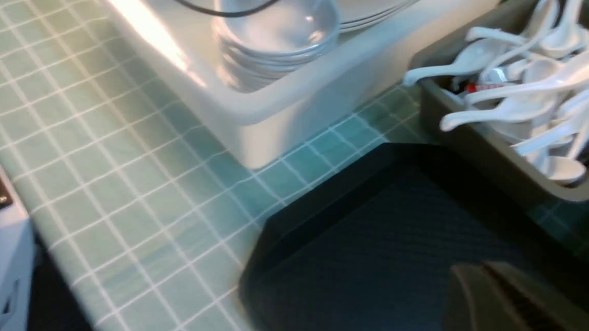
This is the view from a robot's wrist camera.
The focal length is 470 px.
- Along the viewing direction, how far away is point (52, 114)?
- 574 mm
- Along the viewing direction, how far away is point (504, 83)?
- 534 mm
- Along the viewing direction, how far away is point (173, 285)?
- 456 mm
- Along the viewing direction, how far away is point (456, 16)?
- 550 mm
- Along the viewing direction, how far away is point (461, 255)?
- 480 mm
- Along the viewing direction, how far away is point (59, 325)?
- 1199 mm
